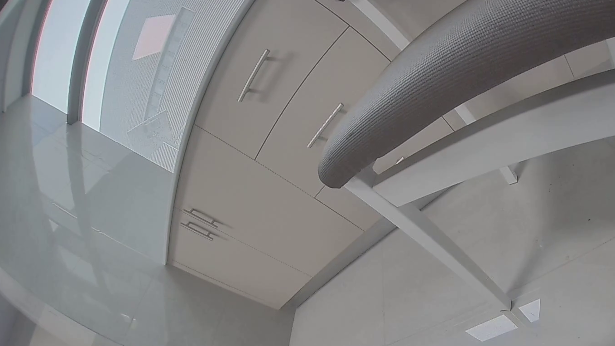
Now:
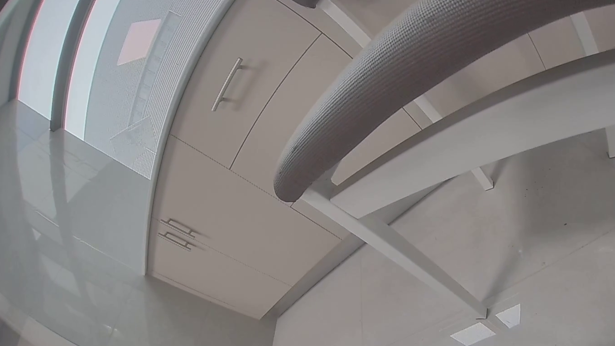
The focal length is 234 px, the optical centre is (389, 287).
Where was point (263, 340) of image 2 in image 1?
[282, 330]
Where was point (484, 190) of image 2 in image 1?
[508, 184]
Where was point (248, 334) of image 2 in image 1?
[267, 324]
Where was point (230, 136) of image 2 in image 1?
[256, 127]
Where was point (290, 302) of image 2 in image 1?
[309, 293]
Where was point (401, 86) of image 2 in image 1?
[467, 83]
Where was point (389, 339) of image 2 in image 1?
[411, 330]
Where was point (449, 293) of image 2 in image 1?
[478, 283]
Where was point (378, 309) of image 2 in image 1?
[400, 300]
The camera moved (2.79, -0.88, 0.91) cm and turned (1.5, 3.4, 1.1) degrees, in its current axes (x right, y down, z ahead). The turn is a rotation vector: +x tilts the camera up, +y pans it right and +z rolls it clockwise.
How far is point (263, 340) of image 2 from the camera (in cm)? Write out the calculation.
In image 1: (282, 330)
Lens distortion: too large to triangulate
Estimated depth ≈ 121.5 cm
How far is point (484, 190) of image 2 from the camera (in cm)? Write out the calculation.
In image 1: (508, 184)
Lens distortion: too large to triangulate
Estimated depth ≈ 60.6 cm
